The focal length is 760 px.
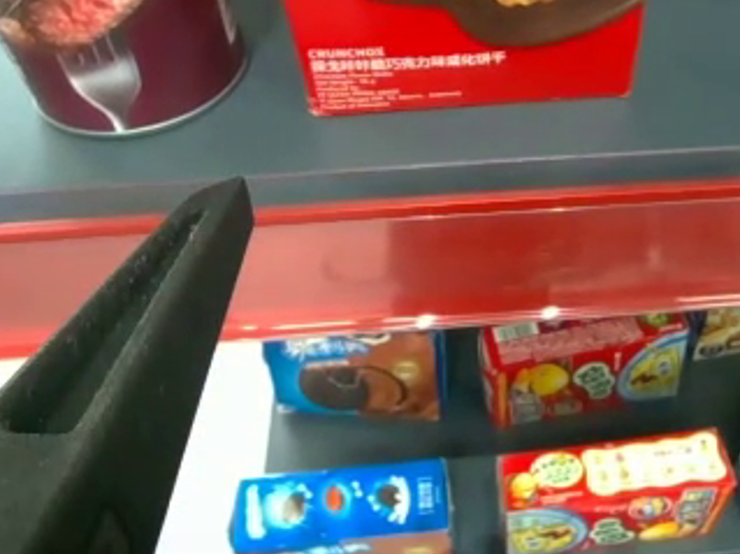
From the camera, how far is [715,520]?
1.636 ft

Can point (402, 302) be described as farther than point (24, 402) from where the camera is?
Yes

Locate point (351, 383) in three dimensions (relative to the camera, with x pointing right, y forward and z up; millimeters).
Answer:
(-11, 574, -79)

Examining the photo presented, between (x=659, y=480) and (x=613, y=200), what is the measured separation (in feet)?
1.04

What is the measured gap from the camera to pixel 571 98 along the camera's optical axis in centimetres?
21.8

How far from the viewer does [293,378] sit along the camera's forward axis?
58.3 centimetres

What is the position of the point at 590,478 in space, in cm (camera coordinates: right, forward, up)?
(13.8, 46.1, -12.6)

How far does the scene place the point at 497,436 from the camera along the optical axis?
1.863ft

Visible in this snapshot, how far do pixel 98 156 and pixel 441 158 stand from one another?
0.10m

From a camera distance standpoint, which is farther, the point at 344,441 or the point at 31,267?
the point at 344,441

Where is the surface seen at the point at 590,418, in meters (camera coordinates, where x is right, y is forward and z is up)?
(0.168, 0.561, -0.108)

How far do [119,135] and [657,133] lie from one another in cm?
15.5

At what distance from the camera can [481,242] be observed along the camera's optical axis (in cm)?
20.8

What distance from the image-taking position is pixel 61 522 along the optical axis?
78mm

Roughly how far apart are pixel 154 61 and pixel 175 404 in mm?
142

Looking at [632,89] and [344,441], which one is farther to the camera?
[344,441]

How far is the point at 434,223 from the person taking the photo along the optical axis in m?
0.21

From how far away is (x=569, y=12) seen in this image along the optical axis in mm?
195

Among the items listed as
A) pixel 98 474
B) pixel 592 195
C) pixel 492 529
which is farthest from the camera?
pixel 492 529

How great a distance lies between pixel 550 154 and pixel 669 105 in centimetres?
4.2

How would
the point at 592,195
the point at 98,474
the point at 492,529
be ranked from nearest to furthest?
the point at 98,474 → the point at 592,195 → the point at 492,529

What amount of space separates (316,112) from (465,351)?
410 millimetres

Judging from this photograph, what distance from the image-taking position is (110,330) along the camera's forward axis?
0.10m
